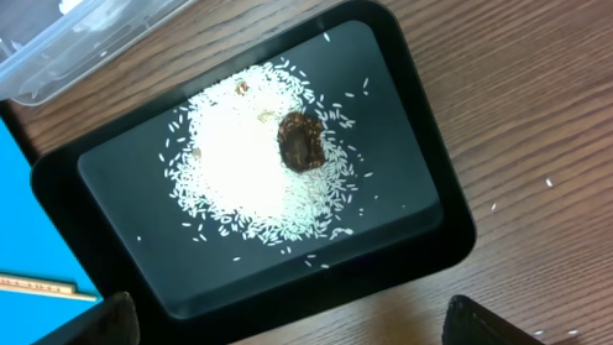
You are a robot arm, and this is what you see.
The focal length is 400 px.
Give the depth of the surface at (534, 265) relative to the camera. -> approximately 32.2 centimeters
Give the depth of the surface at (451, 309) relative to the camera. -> approximately 9.4 centimeters
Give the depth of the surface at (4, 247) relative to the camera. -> approximately 33.4 centimeters
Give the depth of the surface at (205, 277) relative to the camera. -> approximately 33.6 centimeters
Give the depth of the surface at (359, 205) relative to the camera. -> approximately 30.9 centimeters
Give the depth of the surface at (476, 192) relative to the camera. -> approximately 30.6 centimeters
